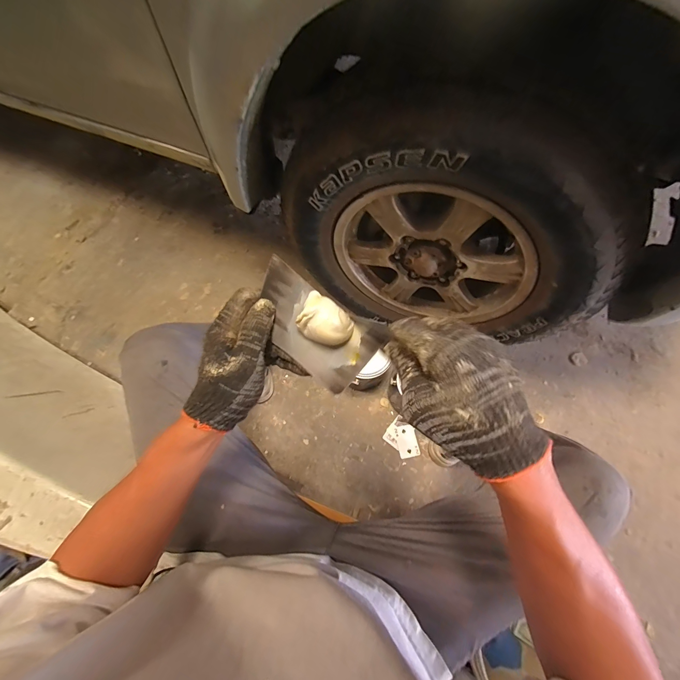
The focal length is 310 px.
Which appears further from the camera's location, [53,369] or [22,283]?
[22,283]

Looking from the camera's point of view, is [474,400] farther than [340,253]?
No

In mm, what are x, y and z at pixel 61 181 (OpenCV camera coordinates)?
(-989, -562, 1113)

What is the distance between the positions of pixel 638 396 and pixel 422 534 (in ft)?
3.03

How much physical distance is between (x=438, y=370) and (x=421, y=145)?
0.35m

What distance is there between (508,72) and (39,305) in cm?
121.2

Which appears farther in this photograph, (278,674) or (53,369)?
(53,369)

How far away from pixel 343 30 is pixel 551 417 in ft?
3.30

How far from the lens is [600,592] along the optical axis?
223 mm

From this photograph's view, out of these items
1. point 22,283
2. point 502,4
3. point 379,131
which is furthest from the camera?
point 22,283

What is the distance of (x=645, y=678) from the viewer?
0.701ft

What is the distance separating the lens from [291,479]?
813 millimetres

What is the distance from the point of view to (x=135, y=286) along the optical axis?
3.259 feet

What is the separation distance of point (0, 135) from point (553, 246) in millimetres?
1750

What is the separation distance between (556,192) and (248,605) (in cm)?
61.0

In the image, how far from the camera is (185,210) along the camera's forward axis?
1121 millimetres

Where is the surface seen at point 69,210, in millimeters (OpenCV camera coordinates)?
(-926, -442, 1072)

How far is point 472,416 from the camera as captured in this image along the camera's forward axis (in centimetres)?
21.9

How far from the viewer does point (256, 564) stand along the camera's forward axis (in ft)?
1.20

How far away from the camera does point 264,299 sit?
0.975 ft

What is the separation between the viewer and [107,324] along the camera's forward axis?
93.7cm

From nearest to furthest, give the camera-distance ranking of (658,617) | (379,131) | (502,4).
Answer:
1. (502,4)
2. (379,131)
3. (658,617)

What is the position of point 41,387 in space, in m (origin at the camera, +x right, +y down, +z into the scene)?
(-0.617, 0.099, 0.648)
